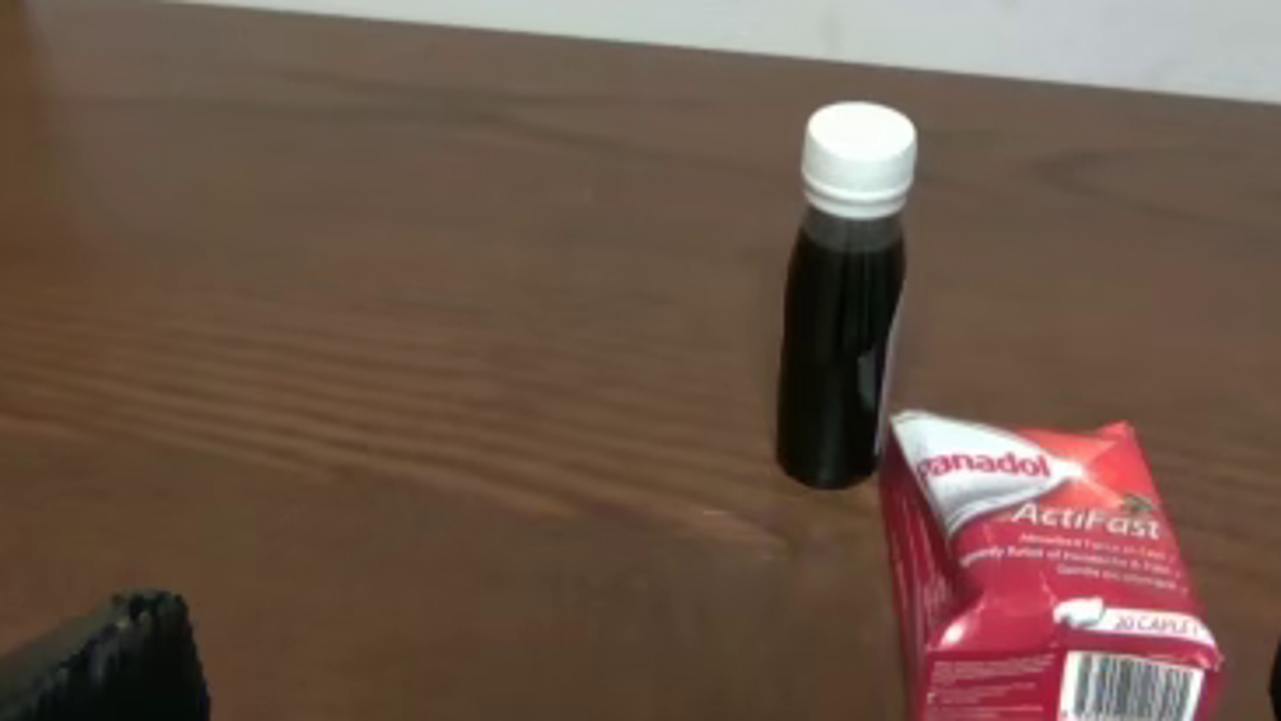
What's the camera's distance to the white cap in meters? About 0.302m.
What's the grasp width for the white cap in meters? About 0.028m.
